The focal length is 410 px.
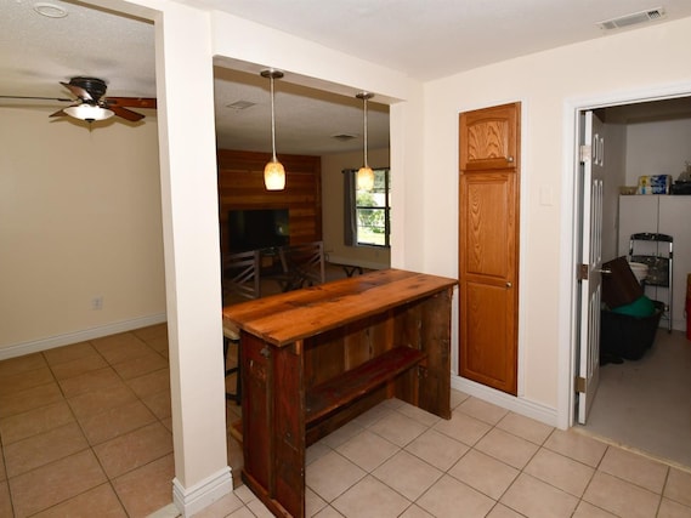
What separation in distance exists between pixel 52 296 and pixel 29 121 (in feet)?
5.53

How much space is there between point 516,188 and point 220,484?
250 centimetres

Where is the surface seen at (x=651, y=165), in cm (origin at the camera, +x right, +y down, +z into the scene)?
(354, -108, 466)

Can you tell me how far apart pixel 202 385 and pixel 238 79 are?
2.08m

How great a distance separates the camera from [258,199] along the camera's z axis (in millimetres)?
7335

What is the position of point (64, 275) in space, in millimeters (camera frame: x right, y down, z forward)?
(-2840, 173, 4297)

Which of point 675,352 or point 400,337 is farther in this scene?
point 675,352

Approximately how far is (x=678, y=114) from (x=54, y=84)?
590 cm

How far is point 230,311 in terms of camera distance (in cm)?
216

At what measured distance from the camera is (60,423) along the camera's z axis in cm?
291

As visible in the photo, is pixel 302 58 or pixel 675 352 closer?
pixel 302 58

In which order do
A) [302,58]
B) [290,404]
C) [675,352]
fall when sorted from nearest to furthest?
[290,404] → [302,58] → [675,352]

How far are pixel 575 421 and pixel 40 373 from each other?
14.2 ft

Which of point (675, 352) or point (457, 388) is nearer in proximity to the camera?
point (457, 388)

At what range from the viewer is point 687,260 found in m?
4.31

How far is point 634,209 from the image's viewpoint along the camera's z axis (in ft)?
14.9

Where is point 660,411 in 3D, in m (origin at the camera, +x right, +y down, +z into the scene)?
(2.19, 1.07, 2.81)

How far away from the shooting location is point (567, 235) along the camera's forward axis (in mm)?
2555

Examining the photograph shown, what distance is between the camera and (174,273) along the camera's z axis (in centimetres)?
193

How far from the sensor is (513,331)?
2855 millimetres

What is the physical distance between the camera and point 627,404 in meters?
2.92

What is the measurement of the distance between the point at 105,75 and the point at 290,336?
2448 mm

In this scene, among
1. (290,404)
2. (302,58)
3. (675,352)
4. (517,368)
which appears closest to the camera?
(290,404)
